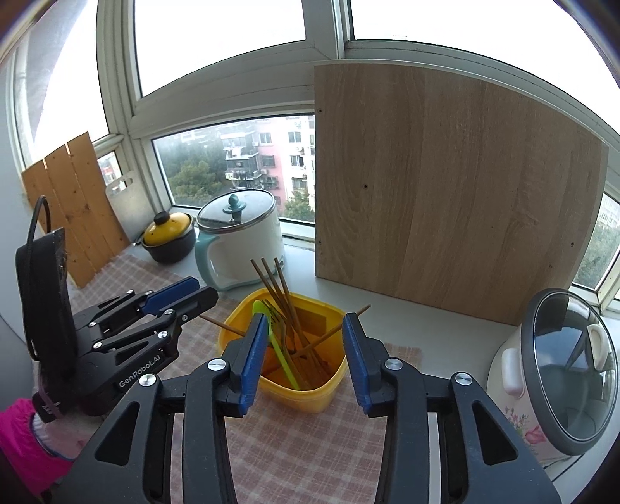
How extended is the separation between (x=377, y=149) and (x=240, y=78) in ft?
1.015

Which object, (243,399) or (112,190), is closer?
(243,399)

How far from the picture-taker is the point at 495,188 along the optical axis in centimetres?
26.6

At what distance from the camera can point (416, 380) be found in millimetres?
68

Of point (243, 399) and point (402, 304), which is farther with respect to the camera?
point (402, 304)

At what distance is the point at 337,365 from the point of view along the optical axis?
0.318 metres

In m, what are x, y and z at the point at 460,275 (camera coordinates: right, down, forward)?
(0.275, 0.031, 0.360)

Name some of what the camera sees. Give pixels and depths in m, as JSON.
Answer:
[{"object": "checked cloth", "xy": [294, 446], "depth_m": 0.253}, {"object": "yellow tub", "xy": [312, 394], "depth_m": 0.194}]

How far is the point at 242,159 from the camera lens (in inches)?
22.83

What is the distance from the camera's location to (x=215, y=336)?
1.331 feet

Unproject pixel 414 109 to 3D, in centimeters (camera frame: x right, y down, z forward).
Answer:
(15.7, -21.4, 26.9)

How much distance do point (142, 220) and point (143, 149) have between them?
0.870 feet

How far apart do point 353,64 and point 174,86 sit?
46.5 centimetres

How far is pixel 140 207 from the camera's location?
70.6 centimetres

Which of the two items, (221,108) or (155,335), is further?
(221,108)

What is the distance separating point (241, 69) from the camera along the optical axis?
0.353m

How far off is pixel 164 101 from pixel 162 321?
637 millimetres

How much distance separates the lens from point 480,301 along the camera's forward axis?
1.179ft
